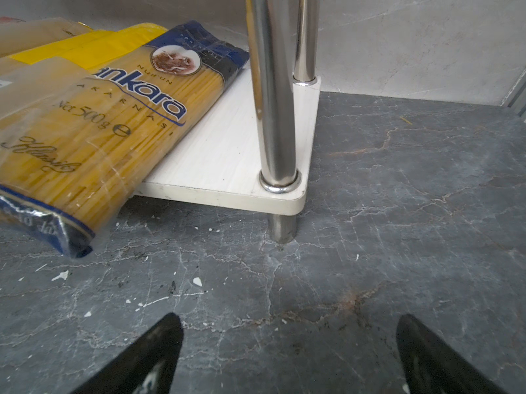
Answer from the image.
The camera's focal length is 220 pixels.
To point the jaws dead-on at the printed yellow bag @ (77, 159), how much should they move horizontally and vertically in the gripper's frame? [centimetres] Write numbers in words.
left twelve centimetres; up five centimetres
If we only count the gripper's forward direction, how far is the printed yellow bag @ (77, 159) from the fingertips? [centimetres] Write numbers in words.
six centimetres
